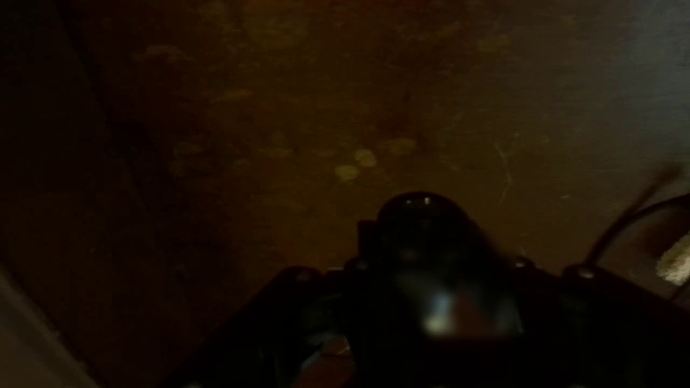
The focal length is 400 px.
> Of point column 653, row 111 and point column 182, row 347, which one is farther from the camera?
point column 182, row 347
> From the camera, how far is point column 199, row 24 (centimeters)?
about 20.7 centimeters
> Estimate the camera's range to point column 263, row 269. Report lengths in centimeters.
about 34.4 centimeters
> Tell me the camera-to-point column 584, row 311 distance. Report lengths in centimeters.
about 11.5 centimeters
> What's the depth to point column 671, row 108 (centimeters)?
about 21.0 centimeters
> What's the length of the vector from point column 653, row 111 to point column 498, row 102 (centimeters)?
about 8.1 centimeters
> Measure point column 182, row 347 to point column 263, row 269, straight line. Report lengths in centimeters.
about 11.9 centimeters
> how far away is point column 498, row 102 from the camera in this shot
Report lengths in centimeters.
about 21.8 centimeters
